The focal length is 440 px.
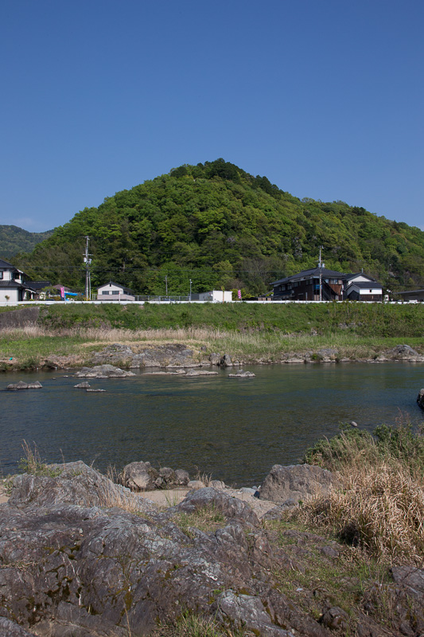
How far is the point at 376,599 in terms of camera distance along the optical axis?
11.3 ft

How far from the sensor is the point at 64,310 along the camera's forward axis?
42.0m

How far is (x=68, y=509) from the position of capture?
4391 mm

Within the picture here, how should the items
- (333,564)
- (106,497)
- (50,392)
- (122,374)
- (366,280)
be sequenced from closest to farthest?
(333,564) → (106,497) → (50,392) → (122,374) → (366,280)

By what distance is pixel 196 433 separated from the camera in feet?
42.3

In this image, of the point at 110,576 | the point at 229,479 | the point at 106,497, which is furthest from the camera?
the point at 229,479

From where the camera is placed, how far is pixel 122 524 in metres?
3.83

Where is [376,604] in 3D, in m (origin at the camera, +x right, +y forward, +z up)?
(1.28, 3.43, -2.22)

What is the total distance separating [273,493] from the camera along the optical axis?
24.1 ft

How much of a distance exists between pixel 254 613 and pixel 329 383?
20.2 meters

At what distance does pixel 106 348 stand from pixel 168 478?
23132 mm

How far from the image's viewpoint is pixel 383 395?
18.7 metres

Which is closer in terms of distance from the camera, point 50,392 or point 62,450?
point 62,450

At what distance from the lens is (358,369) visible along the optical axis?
2797 cm

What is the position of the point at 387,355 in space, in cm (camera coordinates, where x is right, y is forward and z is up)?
(1363, 3425, -287)

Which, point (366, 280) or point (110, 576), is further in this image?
point (366, 280)

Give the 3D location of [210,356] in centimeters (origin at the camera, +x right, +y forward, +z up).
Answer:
(-11, 3075, -263)

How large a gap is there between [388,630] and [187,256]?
77.2 meters

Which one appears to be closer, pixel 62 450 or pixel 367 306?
pixel 62 450

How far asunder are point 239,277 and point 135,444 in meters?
65.3

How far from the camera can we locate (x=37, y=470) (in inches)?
288

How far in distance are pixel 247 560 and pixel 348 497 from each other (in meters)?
1.68

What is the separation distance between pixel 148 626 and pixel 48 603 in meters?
0.82
